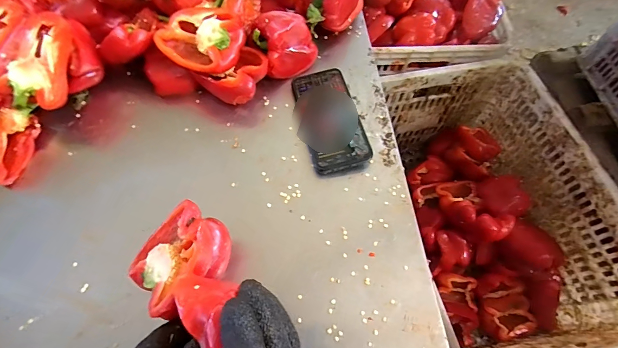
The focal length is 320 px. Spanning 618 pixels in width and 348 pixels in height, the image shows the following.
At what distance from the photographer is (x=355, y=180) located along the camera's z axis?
0.414 metres

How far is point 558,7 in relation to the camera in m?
1.133

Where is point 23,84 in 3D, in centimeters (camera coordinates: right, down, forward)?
(-36.0, -11.2, 40.4)

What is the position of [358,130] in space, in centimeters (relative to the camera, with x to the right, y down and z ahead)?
(6.6, -5.8, 42.6)

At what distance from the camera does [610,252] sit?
1.743 ft

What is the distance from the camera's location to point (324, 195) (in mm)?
405

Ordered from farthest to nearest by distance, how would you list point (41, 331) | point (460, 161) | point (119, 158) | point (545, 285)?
point (460, 161) > point (545, 285) > point (119, 158) > point (41, 331)

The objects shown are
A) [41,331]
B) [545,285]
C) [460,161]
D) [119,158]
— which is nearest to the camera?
[41,331]

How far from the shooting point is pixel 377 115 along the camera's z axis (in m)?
0.462

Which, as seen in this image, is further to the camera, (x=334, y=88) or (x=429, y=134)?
(x=429, y=134)

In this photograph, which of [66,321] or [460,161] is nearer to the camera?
[66,321]

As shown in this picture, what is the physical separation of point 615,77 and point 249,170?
891 mm

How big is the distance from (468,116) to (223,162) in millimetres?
654

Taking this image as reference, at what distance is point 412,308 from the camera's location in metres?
0.346

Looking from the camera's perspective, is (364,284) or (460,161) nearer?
(364,284)

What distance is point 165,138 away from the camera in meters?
0.448

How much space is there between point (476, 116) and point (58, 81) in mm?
830

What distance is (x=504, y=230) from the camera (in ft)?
1.963

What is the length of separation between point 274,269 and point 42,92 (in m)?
0.367

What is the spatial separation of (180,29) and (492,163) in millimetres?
713

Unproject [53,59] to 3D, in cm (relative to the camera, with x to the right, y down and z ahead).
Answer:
(-32.4, -14.5, 40.6)

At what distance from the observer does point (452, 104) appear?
72.9 centimetres

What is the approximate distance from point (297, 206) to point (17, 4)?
47.9 cm
